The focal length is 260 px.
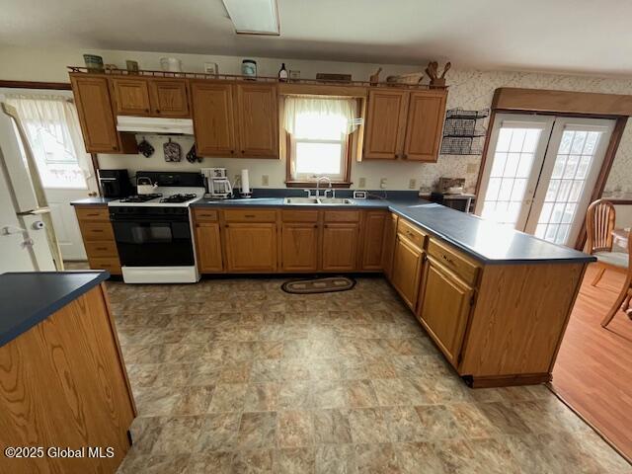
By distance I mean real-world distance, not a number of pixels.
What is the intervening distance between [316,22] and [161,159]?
233 cm

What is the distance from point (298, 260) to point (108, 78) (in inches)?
108

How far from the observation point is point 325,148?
337 cm

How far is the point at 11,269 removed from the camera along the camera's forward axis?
1.50 meters

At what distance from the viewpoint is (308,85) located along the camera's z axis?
9.27 feet

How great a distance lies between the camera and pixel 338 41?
8.43 ft

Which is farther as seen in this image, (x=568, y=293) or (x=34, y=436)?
(x=568, y=293)

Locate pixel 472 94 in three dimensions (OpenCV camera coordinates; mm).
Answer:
(1958, -1785, 3256)

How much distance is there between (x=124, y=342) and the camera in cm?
206

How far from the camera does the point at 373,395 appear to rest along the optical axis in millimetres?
1647

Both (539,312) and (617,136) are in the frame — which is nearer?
(539,312)

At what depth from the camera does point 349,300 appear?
272cm

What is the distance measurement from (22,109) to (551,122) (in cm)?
648

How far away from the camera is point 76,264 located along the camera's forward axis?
340 centimetres

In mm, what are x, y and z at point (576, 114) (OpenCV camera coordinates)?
(3394, -1604, 3395)

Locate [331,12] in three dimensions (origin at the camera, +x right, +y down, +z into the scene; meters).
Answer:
(0.12, -1.77, 2.05)

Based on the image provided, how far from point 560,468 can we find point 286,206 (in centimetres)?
265

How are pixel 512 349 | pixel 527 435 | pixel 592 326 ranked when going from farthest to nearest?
pixel 592 326, pixel 512 349, pixel 527 435

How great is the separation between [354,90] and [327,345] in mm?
2600

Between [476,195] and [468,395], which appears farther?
[476,195]

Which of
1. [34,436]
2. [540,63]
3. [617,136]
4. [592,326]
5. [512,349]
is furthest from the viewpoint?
[617,136]

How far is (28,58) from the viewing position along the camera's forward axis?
2.86 m

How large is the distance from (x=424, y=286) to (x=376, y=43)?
2.39 m
